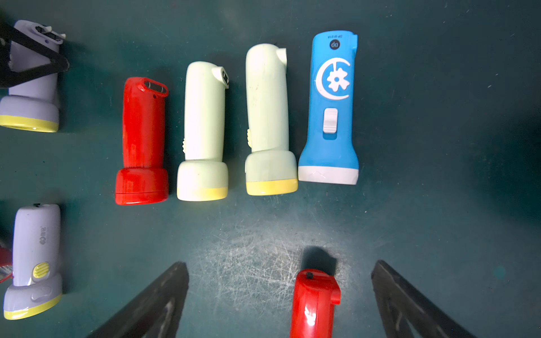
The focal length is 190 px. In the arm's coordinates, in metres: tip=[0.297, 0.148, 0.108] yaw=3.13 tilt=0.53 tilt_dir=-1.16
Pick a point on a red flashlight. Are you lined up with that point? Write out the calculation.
Red flashlight: pixel (314, 304)
Spot straight below the gripper: (299, 221)
Offset right in the picture: about 0.016 m
Offset up in the picture: about -0.052 m
Picture right, in the arm's axes = (cos(yaw), sin(yaw)) = (cos(3.13), sin(3.13)) = (-1.000, 0.012)
Picture up, in the arm's axes = (-sin(yaw), cos(yaw)) = (-0.012, -1.000)
Move = offset right * picture right + offset up * picture up = 0.016 * (-1.000, 0.012) + (-0.052) * (-0.012, -1.000) = (-0.015, 0.052) m
New position = tip + move = (0.297, 0.148) + (-0.015, 0.052) = (0.282, 0.200) m
Distance to move = sqrt((-0.015)^2 + 0.052^2) = 0.054 m
Lined up (within 0.02 m)? 0.054 >= 0.02, so no
